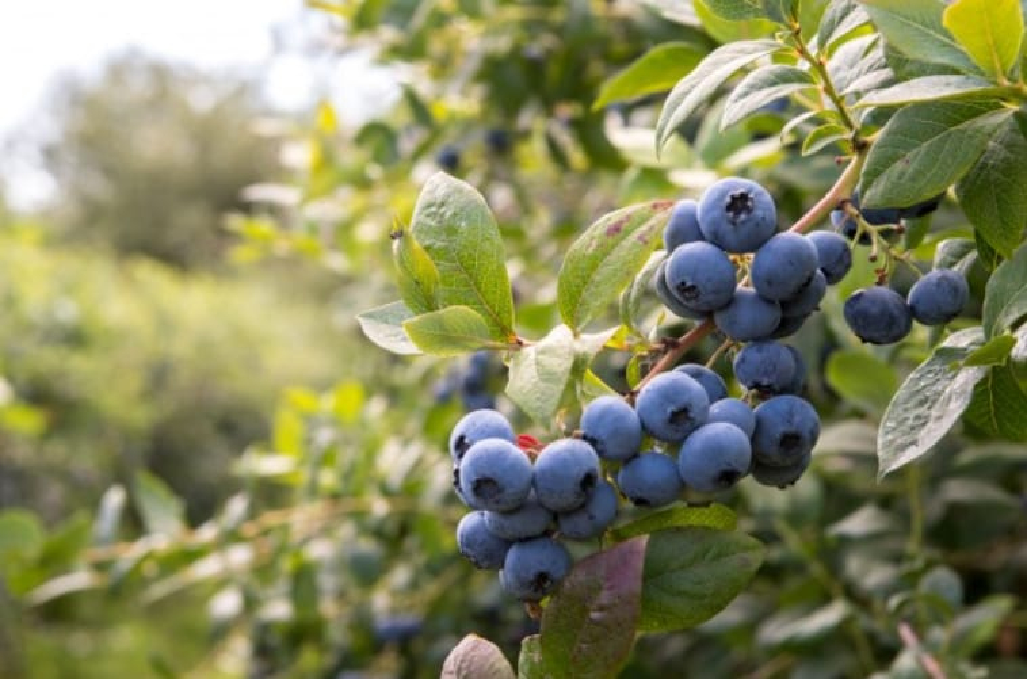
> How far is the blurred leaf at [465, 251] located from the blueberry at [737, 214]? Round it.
6 cm
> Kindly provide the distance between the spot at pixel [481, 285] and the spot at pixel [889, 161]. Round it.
9 cm
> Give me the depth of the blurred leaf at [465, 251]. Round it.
35 cm
